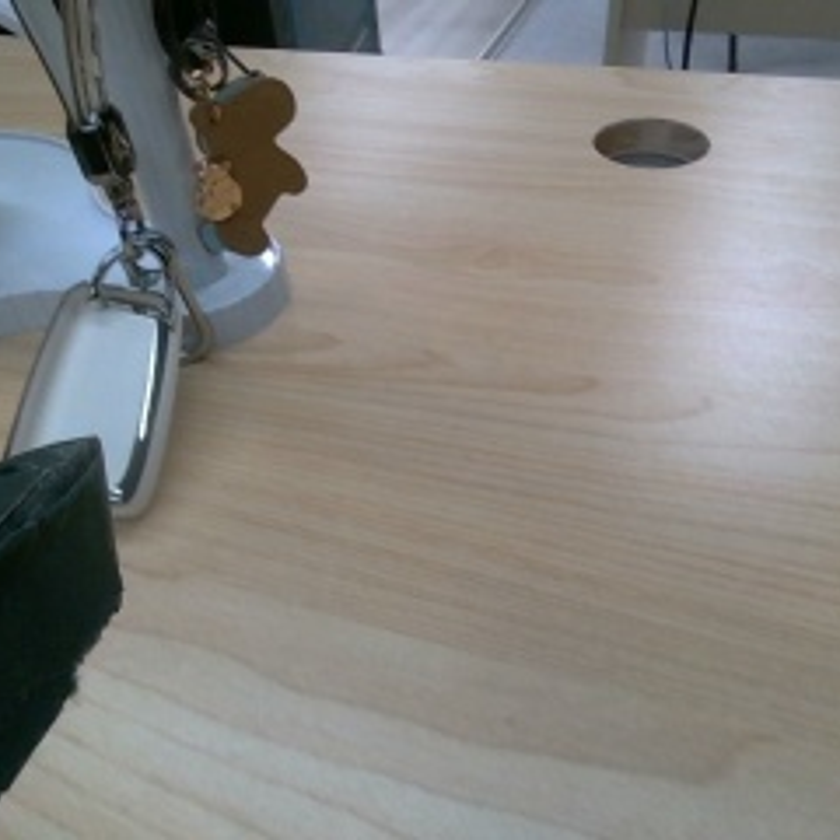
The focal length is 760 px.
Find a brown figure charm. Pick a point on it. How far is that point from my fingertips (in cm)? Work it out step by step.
Where the fingertips would meet: pixel (485, 463), depth ≈ 11.2 cm
Brown figure charm: pixel (239, 117), depth ≈ 22.5 cm
Ahead = object depth - fingertip depth = 22.5 - 11.2 = 11.3 cm
Right of the fingertips ≈ -6.4 cm
Down from the fingertips ≈ -9.6 cm
Total distance = sqrt(ahead^2 + right^2 + down^2) = sqrt(11.3^2 + (-6.4)^2 + (-9.6)^2) = 16.1 cm
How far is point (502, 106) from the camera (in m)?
0.369
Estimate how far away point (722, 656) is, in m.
0.162
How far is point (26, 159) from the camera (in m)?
0.333
